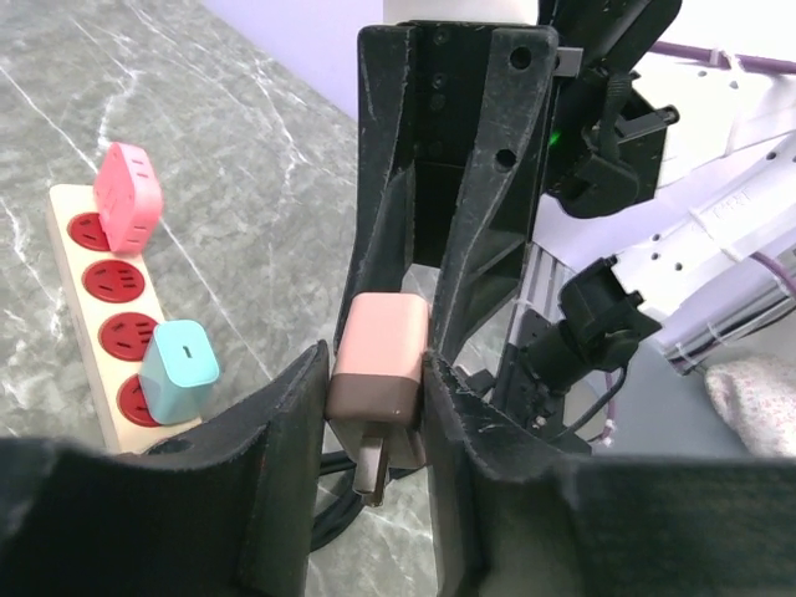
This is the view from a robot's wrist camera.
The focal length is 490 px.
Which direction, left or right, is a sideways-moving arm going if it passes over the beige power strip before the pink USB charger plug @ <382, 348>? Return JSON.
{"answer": "right"}
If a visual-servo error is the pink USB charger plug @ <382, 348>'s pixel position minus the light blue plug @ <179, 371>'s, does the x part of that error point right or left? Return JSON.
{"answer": "right"}
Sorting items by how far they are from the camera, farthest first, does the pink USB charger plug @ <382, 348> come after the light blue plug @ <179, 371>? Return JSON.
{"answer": "yes"}
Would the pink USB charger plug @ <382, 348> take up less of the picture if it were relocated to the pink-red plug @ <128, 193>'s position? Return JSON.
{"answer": "yes"}
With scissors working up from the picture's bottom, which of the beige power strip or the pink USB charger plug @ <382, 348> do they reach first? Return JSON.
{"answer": "the pink USB charger plug"}
